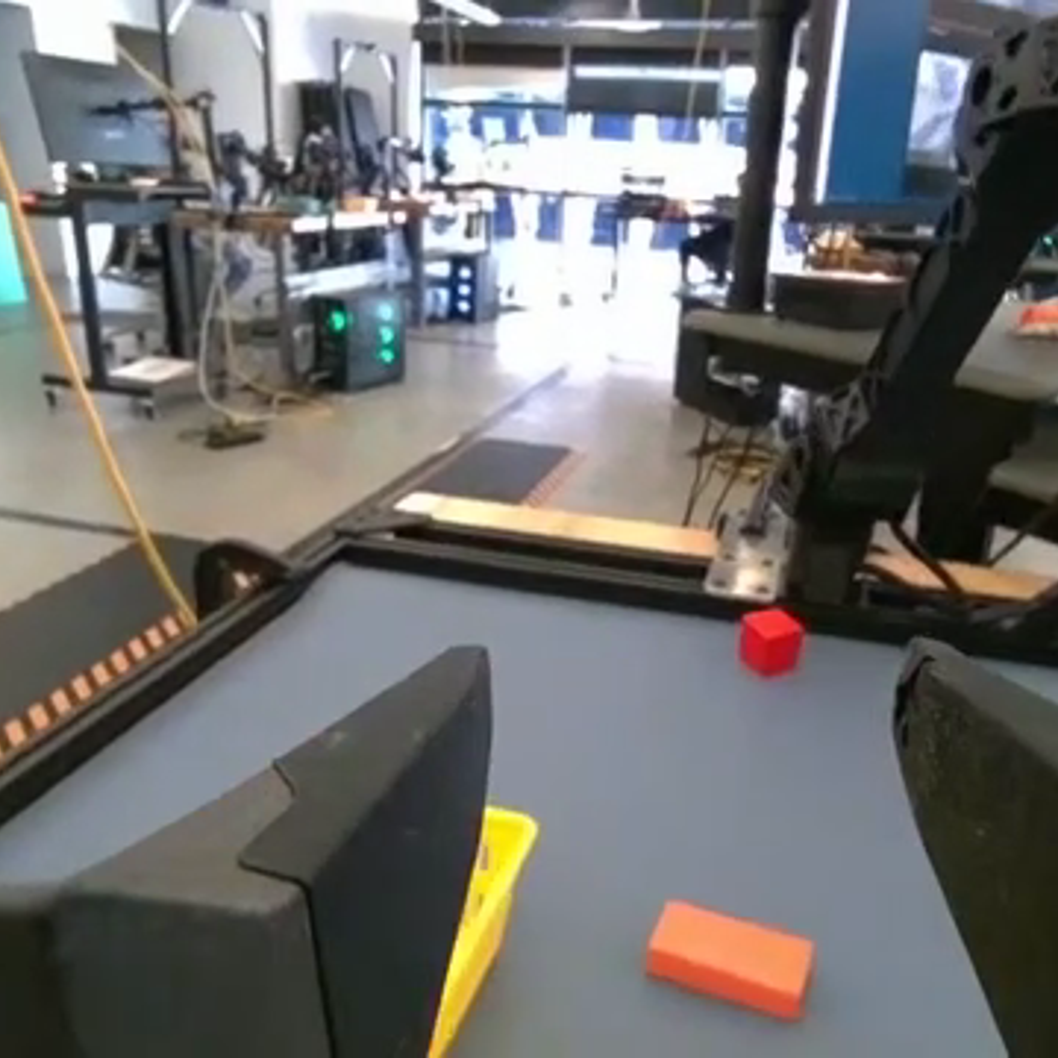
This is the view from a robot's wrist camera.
(1) If the true camera distance of the salmon-orange block at (727, 956) were mistakenly recorded as the distance of the red block at (774, 633), would the recorded value for the red block at (774, 633) be too high or too low?
A: too low
B: too high
Solution: A
(2) A robot ignoring depth compares the image sizes of the salmon-orange block at (727, 956) and the red block at (774, 633). Would it underestimate or overestimate the true size of the salmon-orange block at (727, 956) relative to the red block at (774, 633)?
A: underestimate
B: overestimate
Solution: B
